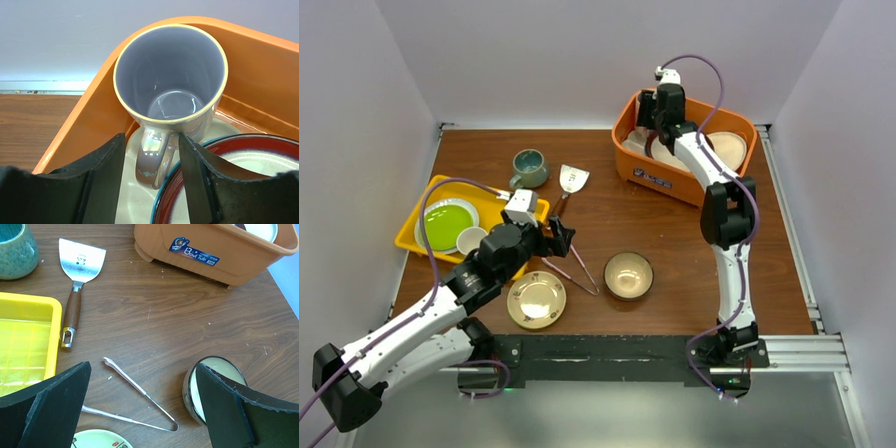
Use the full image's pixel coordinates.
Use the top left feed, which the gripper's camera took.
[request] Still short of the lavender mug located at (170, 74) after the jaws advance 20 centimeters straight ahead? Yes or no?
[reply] no
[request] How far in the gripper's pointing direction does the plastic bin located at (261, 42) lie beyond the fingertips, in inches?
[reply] Roughly 2.1 inches.
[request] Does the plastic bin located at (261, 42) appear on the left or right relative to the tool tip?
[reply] Easy: right.
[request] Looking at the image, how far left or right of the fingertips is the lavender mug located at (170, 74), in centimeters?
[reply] Best guess: 2.0 centimeters to the right.
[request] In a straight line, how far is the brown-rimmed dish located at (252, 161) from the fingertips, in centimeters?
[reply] Close to 11.4 centimeters.
